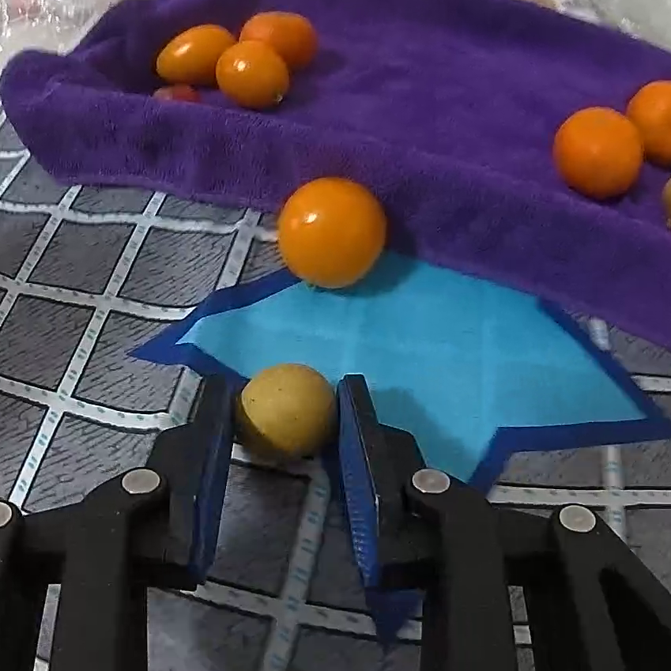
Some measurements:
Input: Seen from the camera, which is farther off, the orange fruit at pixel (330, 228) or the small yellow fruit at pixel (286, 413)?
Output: The orange fruit.
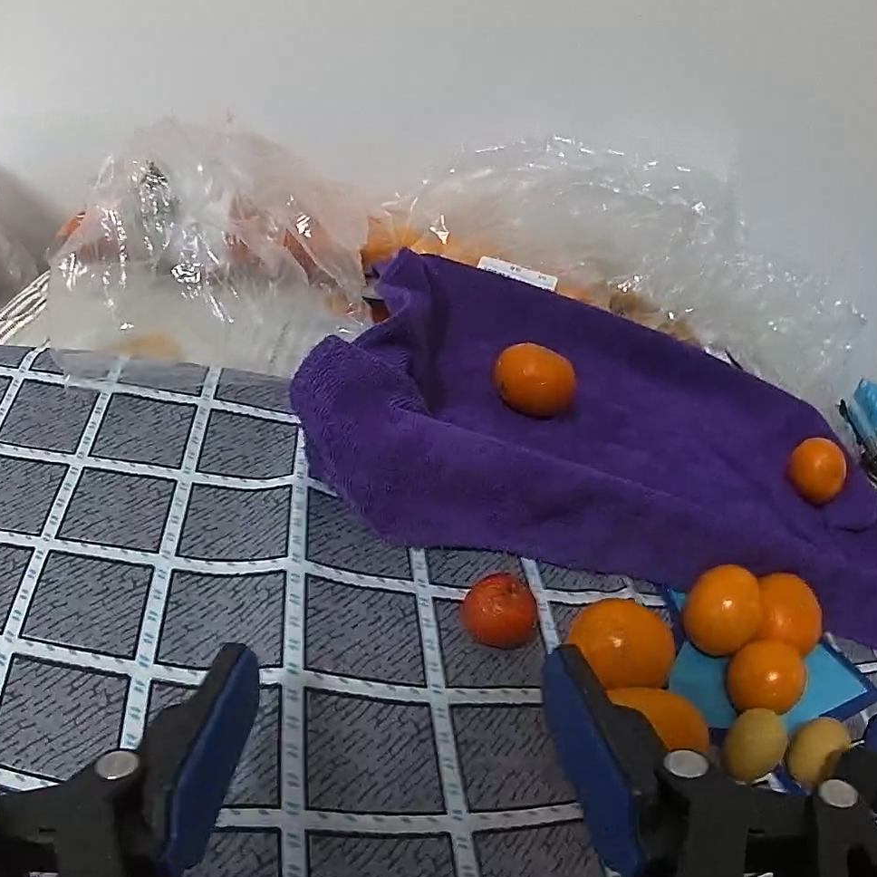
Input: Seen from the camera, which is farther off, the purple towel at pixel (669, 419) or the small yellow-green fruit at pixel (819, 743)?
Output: The purple towel.
